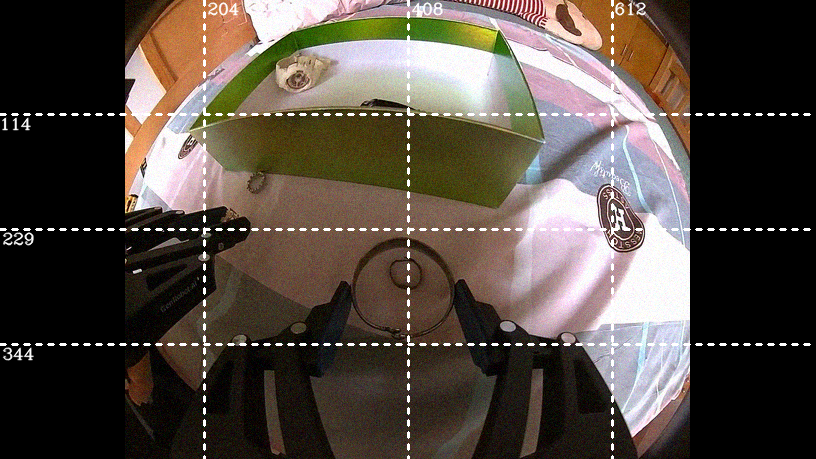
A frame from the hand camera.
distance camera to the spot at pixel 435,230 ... 15cm
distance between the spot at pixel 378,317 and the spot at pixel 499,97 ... 22cm
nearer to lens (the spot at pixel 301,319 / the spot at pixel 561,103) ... the spot at pixel 301,319
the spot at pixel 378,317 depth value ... 13cm
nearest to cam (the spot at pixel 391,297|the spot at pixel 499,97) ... the spot at pixel 391,297
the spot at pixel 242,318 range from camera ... 12cm
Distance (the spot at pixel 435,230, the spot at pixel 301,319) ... 11cm
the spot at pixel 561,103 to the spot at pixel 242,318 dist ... 43cm
